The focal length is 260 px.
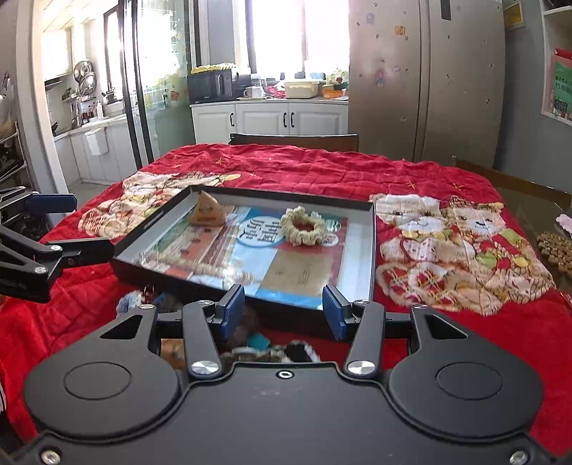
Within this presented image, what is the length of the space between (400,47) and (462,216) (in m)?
1.176

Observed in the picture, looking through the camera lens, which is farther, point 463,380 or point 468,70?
point 468,70

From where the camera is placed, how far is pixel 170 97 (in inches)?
78.84

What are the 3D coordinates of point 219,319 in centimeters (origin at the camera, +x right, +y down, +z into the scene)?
(-2.4, 3.4, 9.1)

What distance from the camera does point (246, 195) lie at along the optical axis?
0.438 meters

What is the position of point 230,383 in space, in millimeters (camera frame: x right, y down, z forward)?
(-12, 35, 50)

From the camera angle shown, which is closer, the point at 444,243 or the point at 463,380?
the point at 463,380

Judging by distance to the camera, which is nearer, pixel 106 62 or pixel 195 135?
pixel 195 135

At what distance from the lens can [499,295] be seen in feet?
0.811

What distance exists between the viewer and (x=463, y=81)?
1030 millimetres

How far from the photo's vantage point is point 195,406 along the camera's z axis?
4.2cm

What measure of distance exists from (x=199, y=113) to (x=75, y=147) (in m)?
2.166

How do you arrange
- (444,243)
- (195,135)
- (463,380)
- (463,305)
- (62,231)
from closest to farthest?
1. (463,380)
2. (463,305)
3. (444,243)
4. (62,231)
5. (195,135)

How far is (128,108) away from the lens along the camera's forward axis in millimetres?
1595

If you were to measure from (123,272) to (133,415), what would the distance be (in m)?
0.309

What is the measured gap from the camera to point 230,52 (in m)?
2.066

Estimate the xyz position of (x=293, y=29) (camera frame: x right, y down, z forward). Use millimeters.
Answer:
(78, -1718, 1881)

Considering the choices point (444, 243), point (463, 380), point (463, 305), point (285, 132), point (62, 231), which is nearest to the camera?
point (463, 380)

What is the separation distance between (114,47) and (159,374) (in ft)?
13.488

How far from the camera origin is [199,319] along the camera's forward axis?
79 mm

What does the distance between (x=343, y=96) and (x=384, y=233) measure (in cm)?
170.1

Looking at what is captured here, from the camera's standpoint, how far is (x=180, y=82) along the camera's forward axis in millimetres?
2037

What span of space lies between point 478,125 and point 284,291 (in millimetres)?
1495
